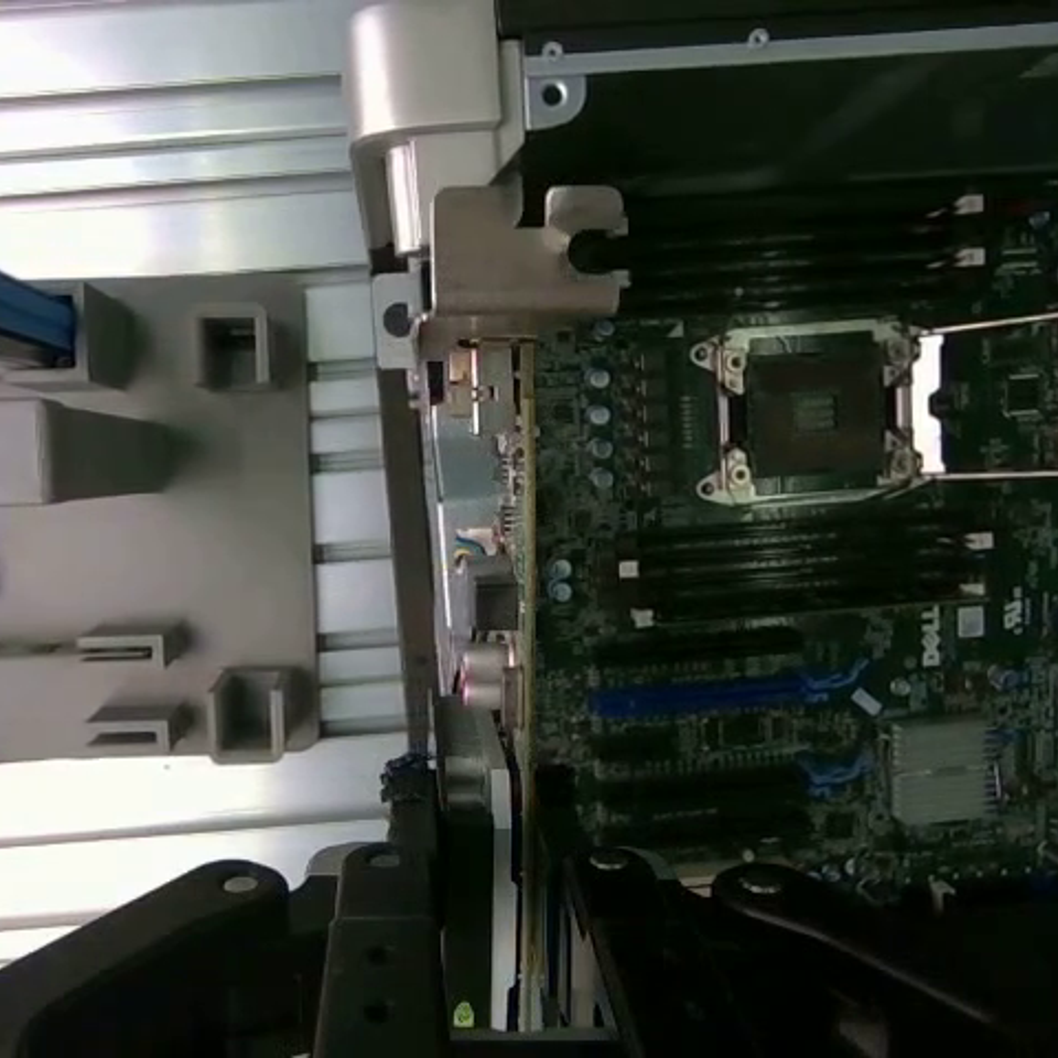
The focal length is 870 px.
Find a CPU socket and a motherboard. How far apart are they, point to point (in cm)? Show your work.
CPU socket: at (814, 395), depth ≈ 36.0 cm
Motherboard: at (827, 541), depth ≈ 36.6 cm
Difference across the image ≈ 6.1 cm
Depth difference = 36.6 - 36.0 = 0.6 cm
Distance = sqrt(difference across the image^2 + depth difference^2) = sqrt(6.1^2 + 0.6^2) = 6.1 cm
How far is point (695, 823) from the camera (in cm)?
37.8
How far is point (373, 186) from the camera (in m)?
0.243
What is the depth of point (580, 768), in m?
0.376
